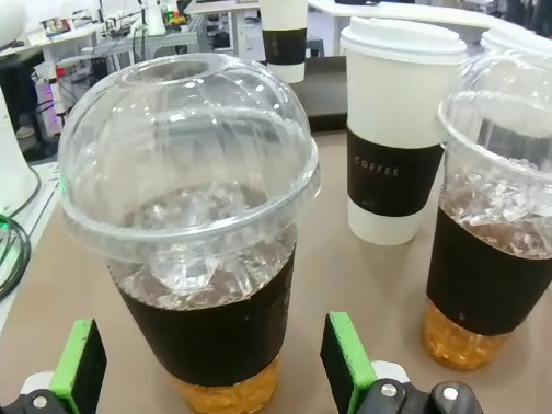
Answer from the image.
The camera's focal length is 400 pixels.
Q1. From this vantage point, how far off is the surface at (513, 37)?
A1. Around 25.7 cm.

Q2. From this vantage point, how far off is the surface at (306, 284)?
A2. Around 28.3 cm.

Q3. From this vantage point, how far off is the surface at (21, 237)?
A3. Around 53.3 cm.

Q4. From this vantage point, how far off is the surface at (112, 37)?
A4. Around 209.9 cm.

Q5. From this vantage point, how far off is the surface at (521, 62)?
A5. Around 13.4 cm.

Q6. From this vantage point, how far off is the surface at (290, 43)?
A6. Around 59.4 cm.

